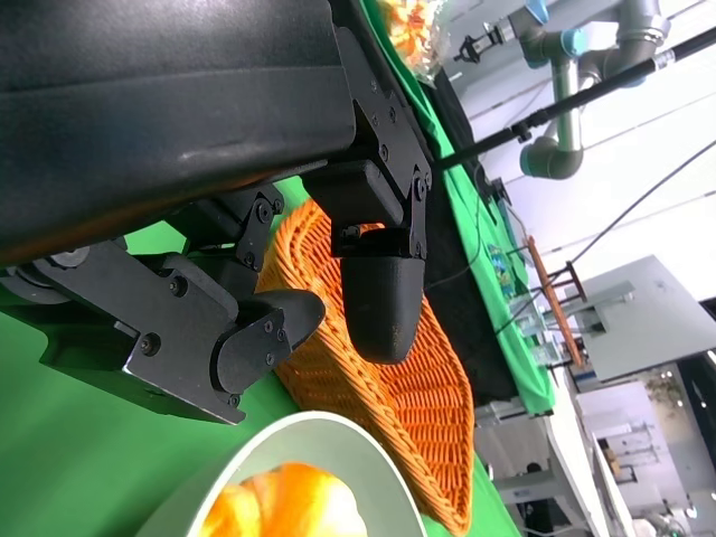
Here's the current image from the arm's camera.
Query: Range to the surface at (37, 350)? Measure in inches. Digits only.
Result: 8.3
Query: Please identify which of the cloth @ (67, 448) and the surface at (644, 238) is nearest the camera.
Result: cloth @ (67, 448)
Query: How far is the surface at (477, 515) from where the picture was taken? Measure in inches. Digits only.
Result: 23.4
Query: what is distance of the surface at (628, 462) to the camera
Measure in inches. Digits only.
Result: 223.4
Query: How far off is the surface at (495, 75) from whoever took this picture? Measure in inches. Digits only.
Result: 55.1
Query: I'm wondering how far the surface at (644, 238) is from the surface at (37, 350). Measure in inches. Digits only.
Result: 76.2
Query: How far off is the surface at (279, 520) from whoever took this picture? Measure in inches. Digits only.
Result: 8.1
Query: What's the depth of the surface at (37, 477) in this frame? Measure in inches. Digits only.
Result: 7.6
